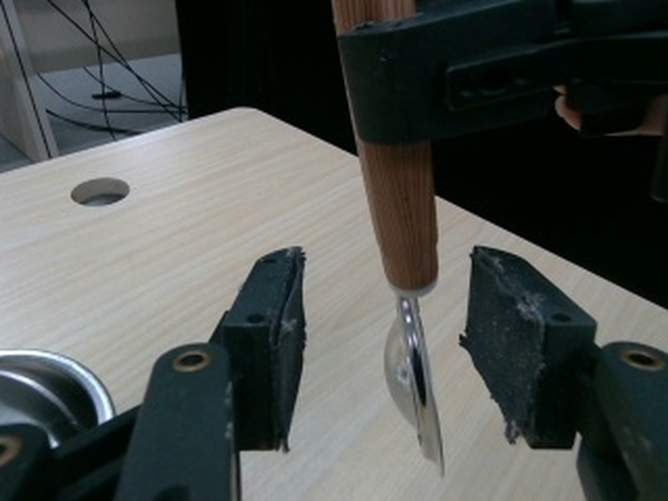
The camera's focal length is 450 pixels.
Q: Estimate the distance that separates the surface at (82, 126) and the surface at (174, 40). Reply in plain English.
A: 568 millimeters
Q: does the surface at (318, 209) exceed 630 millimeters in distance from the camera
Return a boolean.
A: false
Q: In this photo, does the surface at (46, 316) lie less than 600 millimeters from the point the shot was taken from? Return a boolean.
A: true
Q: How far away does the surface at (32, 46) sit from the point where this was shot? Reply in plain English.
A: The surface at (32, 46) sits about 1497 millimeters away.
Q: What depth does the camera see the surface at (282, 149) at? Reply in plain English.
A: I'd estimate 552 millimeters.
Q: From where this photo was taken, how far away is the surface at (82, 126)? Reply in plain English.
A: I'd estimate 2001 millimeters.
